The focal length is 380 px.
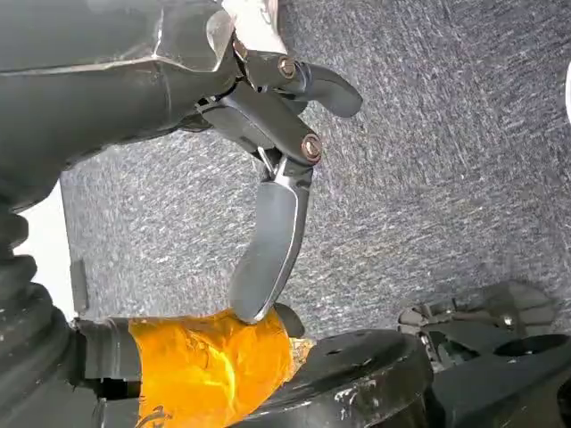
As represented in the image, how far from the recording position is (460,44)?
64.7cm

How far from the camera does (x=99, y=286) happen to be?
1227 mm

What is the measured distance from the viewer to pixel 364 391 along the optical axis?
143mm

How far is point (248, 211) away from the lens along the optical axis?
90.4cm

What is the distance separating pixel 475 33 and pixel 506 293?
437 mm

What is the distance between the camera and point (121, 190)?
1178 millimetres

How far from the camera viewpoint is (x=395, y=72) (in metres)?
0.708

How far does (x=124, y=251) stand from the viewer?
1163 millimetres

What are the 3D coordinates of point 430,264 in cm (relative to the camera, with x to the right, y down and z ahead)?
(25.5, 8.9, 66.2)

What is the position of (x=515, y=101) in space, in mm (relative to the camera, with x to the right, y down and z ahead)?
(370, -182, 599)

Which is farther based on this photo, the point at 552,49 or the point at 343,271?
the point at 343,271

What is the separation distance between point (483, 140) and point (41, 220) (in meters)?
1.370

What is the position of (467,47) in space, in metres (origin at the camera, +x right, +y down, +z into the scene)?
(0.312, -0.285, 0.640)

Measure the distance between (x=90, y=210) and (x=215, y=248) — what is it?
0.564 meters

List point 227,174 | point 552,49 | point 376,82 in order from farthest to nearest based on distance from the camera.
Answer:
1. point 227,174
2. point 376,82
3. point 552,49

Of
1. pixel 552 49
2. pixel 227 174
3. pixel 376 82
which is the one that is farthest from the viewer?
pixel 227 174

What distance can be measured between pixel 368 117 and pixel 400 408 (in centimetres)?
65.2

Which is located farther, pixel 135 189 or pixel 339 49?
pixel 135 189

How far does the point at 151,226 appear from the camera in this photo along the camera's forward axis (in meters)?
1.097

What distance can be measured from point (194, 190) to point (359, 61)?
0.522m

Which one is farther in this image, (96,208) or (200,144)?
(96,208)

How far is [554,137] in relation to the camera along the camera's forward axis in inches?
22.36

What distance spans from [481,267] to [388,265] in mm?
158
